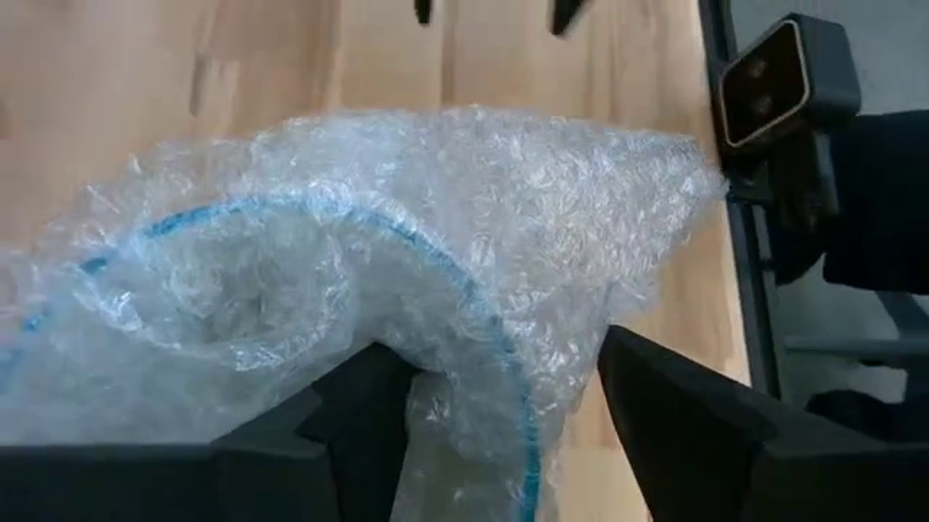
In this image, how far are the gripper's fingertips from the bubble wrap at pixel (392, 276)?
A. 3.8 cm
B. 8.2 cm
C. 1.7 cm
A.
